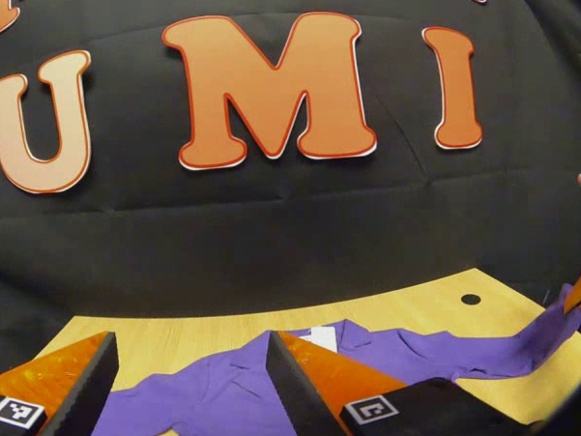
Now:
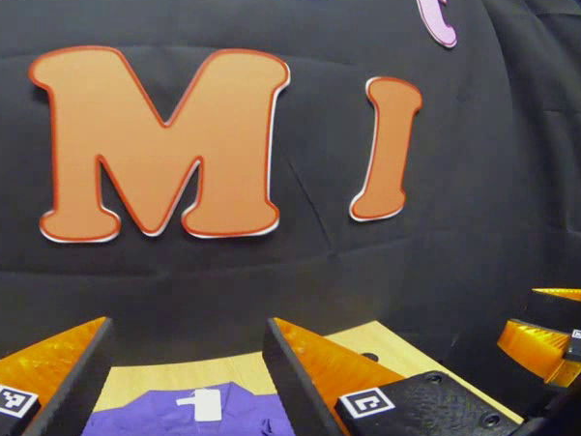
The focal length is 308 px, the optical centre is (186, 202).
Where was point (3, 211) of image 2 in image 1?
[144, 148]
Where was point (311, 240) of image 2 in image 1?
[407, 165]
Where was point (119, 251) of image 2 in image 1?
[246, 177]
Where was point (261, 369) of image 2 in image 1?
[373, 309]
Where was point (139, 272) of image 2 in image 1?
[264, 196]
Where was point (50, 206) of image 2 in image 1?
[188, 138]
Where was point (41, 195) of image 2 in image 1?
[179, 131]
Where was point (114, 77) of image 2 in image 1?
[229, 36]
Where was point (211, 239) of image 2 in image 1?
[323, 160]
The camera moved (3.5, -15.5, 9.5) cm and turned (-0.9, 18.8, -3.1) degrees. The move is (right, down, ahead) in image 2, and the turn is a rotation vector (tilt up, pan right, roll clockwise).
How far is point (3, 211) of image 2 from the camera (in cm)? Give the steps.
Match in image 1: (144, 148)
Lens distortion: too large to triangulate
Depth by eye ~ 43.8 cm
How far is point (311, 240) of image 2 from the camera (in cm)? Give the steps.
Match in image 1: (407, 165)
Lens distortion: too large to triangulate
Depth by eye ~ 55.1 cm
